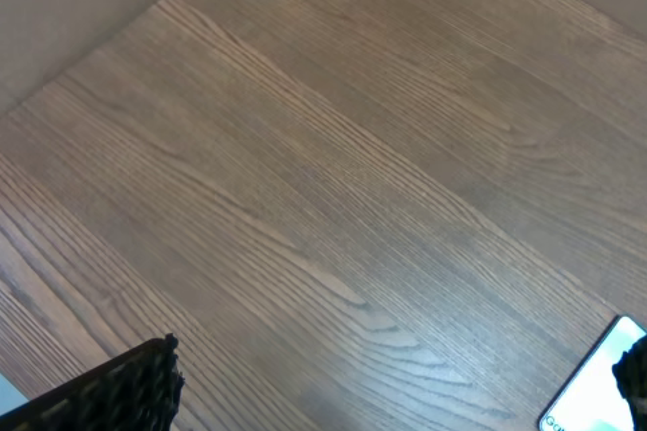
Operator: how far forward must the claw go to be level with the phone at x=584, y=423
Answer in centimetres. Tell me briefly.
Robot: The gripper's remaining advance to be level with the phone at x=584, y=423 is 22.5 centimetres.
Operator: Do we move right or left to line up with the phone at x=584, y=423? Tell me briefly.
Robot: From the hand's current position, the phone at x=584, y=423 is to the right.
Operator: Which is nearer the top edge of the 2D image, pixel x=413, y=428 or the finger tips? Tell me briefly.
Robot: The finger tips are nearer the top of the 2D image than pixel x=413, y=428.
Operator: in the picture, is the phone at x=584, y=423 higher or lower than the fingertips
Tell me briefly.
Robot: In the picture, the phone at x=584, y=423 appears lower than the fingertips.
